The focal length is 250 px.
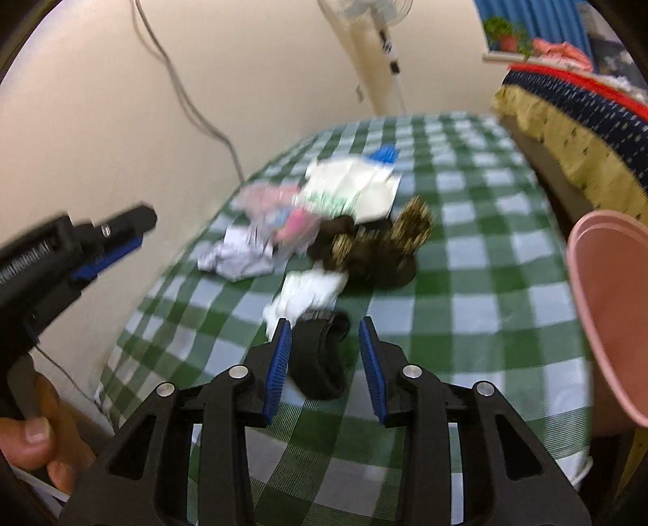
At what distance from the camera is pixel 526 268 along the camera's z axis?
13.7 centimetres

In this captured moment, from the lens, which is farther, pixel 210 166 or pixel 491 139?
pixel 210 166

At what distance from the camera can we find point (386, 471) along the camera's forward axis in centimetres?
9.2

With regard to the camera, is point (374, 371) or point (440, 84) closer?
point (374, 371)

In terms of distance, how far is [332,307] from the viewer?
184mm

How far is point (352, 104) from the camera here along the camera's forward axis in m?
0.967

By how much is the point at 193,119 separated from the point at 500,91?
3.677 feet

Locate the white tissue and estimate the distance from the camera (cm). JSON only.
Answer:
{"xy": [308, 291], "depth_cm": 18.0}

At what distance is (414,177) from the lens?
0.884 ft

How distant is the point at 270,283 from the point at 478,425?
0.667ft

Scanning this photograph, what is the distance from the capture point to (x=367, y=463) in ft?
0.325

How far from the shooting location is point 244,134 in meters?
0.434

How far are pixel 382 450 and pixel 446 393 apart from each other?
66mm

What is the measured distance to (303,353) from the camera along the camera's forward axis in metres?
0.135

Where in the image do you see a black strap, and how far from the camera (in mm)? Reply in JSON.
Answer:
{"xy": [320, 364], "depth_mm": 127}

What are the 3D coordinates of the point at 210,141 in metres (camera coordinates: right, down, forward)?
(-0.199, -0.220, 0.365)

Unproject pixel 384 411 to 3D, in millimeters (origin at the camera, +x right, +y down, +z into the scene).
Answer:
(18, 43, 63)

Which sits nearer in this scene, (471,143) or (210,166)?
(471,143)

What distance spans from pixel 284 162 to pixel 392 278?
0.384m

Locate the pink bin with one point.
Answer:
(612, 308)
